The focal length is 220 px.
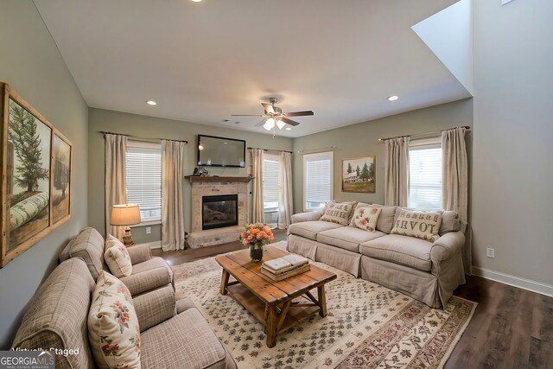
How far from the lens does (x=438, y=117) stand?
11.8 feet

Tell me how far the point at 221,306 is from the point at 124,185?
2.92 meters

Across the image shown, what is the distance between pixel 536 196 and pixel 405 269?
1.88m

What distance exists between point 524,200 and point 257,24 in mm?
3809

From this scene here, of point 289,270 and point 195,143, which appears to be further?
point 195,143

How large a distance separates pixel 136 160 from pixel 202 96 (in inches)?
79.7

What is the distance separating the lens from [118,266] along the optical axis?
2080 millimetres

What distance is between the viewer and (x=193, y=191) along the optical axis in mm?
4785

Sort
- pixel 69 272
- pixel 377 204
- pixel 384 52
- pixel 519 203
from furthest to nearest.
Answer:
pixel 377 204
pixel 519 203
pixel 384 52
pixel 69 272

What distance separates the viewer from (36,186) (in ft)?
4.59

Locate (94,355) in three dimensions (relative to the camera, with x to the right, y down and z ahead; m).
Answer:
(-0.83, 0.78, 1.02)

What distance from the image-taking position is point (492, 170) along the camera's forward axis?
311cm

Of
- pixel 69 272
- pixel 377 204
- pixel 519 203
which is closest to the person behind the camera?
pixel 69 272

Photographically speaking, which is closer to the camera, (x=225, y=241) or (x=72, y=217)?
(x=72, y=217)

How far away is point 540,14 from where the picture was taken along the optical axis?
2.77 meters

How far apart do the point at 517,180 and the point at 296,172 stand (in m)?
4.29

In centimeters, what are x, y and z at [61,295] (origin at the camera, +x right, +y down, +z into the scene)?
(-102, 53, 106)

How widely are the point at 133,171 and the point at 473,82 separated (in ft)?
18.8

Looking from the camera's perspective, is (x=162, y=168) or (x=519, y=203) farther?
(x=162, y=168)

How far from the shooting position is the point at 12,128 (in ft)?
3.65

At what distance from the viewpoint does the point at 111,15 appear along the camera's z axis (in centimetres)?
166

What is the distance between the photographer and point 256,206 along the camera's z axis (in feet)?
18.6

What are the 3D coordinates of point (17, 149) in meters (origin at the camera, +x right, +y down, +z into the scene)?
(-1.34, -0.18, 1.16)
